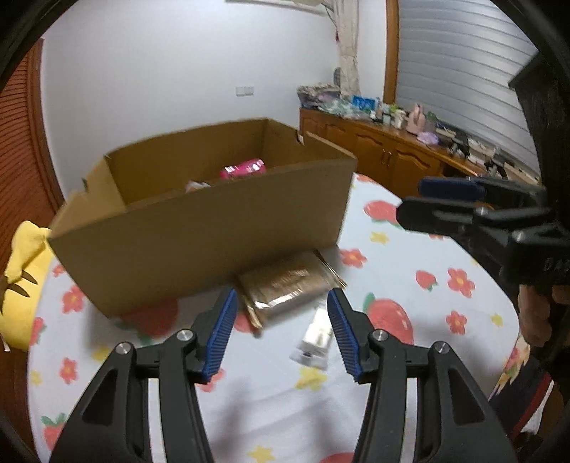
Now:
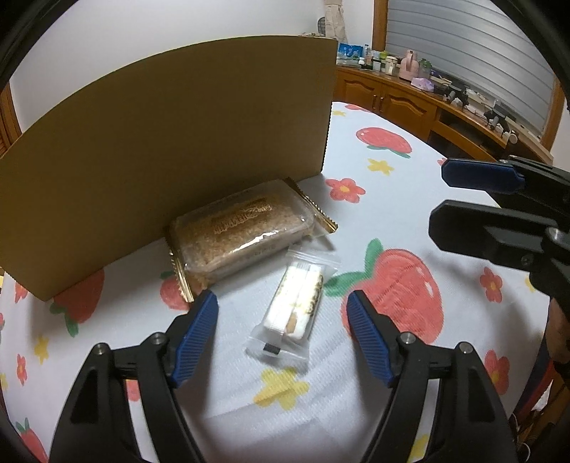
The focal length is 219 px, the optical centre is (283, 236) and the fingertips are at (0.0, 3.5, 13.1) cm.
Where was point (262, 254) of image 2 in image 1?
[301, 300]
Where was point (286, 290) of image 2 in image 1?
[315, 321]
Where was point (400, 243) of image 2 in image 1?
[387, 295]
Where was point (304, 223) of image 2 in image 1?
[326, 282]
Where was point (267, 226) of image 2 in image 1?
[305, 283]
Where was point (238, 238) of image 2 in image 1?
[286, 289]
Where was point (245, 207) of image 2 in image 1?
[290, 270]
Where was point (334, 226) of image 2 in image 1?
[345, 284]
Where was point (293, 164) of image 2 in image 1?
[319, 240]
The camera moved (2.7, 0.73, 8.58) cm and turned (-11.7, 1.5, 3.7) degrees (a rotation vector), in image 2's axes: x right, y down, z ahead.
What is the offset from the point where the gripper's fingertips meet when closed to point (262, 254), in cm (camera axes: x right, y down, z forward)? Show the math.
In image 1: (301, 300)
Lens distortion: small
Corrected for the turn = (301, 300) rotated by (11.7, -1.5, -3.7) degrees = (297, 252)
Shift in x = 297 - 262 = 35 px
Pixels from centre = 297 - 283 = 14 px
Depth = (focal length * move right - pixels from centre * move ahead) / shift = (219 * 2.7 - 14 * 8.58) / 35 = (591.3 - 120.12) / 35 = 471.18 / 35 = 13.5 cm
Right of the camera = (x - centre x) * depth / focal length = (262 - 283) * 13.5 / 219 = -1.3 cm
Down from the camera = (y - centre y) * depth / focal length = (254 - 236) * 13.5 / 219 = 1.1 cm
Offset = (right, down, depth) - fingertips = (-1.3, 1.1, 13.5) - (0.0, 3.5, 13.1) = (-1.3, -2.4, 0.4) cm
Would the fingertips close on that exact spot? no
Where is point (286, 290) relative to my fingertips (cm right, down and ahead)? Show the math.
In image 1: (315, 321)
Lens distortion: too large to triangulate
Depth: about 11.3 cm
Right of the camera = (x - centre x) * depth / focal length = (286 - 283) * 11.3 / 219 = 0.2 cm
Down from the camera = (y - centre y) * depth / focal length = (290 - 236) * 11.3 / 219 = 2.8 cm
Offset = (right, down, depth) - fingertips = (0.2, 2.8, 11.3) - (0.0, 3.5, 13.1) = (0.2, -0.7, -1.8) cm
Would the fingertips close on that exact spot? maybe
